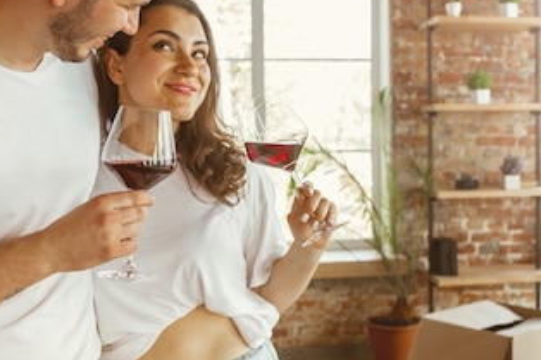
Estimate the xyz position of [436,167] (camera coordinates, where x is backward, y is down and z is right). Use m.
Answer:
(-4.94, -0.08, 1.05)

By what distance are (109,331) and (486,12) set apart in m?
4.06

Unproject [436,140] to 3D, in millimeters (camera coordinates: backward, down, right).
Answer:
(-4939, -250, 1051)

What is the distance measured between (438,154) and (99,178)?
12.1ft

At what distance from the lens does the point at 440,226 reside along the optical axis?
496cm

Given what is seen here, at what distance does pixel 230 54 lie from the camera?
16.8 ft

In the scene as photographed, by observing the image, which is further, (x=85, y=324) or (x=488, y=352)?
(x=488, y=352)

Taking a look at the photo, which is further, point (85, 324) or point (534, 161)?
point (534, 161)

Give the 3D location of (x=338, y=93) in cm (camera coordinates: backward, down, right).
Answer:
(-517, -57, 45)

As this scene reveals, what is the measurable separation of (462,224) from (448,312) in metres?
1.46

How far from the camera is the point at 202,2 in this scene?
511 centimetres

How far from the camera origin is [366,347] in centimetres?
498

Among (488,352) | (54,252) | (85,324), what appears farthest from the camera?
(488,352)

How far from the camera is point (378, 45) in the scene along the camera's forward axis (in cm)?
516

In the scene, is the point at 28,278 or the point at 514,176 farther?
the point at 514,176

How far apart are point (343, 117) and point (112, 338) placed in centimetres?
385

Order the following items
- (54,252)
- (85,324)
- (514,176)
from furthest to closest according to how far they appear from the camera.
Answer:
(514,176), (85,324), (54,252)

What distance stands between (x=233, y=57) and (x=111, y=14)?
3928 millimetres

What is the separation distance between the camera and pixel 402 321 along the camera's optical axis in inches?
184

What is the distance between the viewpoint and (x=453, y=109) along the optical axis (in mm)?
4668

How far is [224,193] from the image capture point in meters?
1.60

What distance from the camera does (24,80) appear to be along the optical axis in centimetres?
124

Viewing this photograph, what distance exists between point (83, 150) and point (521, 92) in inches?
163
